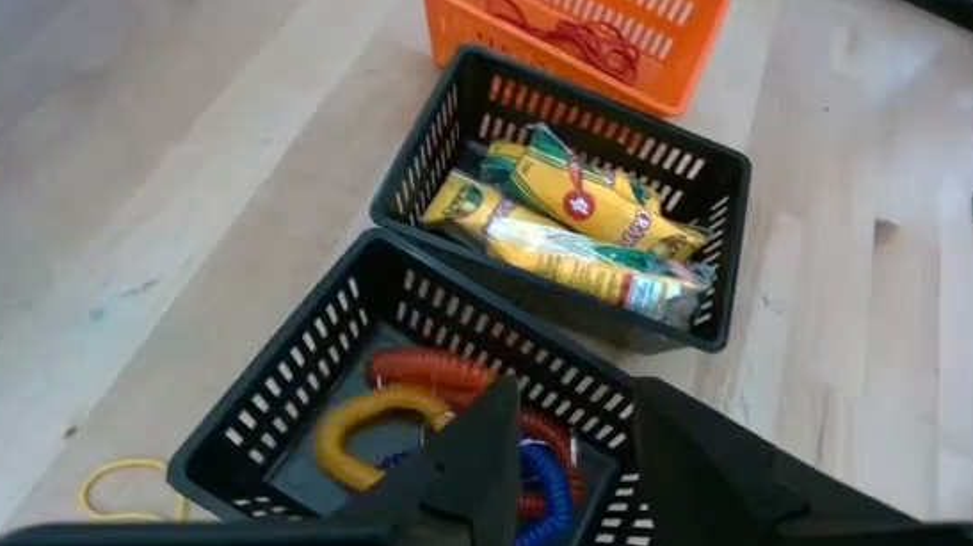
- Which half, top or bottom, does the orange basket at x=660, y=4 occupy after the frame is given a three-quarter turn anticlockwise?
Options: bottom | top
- bottom
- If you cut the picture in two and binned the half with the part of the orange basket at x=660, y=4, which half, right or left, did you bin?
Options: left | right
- right
